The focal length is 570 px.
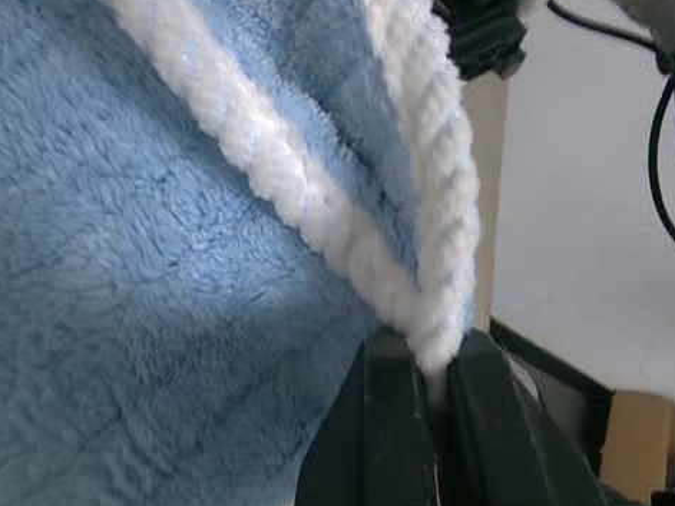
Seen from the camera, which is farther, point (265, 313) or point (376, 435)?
point (265, 313)

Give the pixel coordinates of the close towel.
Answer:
[121, 296]

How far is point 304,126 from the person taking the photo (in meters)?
0.095

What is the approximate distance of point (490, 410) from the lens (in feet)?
0.222

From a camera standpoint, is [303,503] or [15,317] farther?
[15,317]

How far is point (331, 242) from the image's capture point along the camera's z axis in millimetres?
92

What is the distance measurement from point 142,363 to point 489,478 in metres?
0.056

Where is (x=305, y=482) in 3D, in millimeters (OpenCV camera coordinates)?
(-4, 26, 64)

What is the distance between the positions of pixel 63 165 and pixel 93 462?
4.7 centimetres

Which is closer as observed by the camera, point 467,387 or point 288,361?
point 467,387

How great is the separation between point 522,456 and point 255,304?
0.168 ft

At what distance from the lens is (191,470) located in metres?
0.092

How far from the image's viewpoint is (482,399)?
0.069m

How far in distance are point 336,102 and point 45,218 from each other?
0.050m

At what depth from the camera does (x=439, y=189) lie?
8.5 centimetres

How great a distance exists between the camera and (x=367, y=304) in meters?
0.095

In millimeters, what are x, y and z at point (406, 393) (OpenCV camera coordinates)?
(9, 18, 70)

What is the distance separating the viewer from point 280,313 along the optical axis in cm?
9.7
